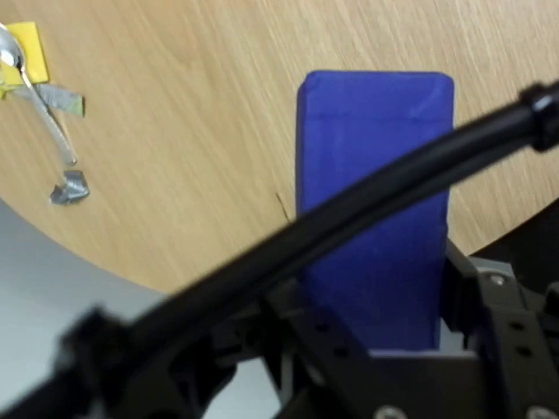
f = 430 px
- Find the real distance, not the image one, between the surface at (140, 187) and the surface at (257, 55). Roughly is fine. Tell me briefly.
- About 209 millimetres apart.
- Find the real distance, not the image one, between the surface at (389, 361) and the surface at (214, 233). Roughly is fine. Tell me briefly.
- About 410 millimetres apart.
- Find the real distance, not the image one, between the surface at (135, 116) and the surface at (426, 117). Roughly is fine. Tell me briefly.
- About 397 millimetres apart.
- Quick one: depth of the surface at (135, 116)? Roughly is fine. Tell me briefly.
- Roughly 470 millimetres from the viewpoint.
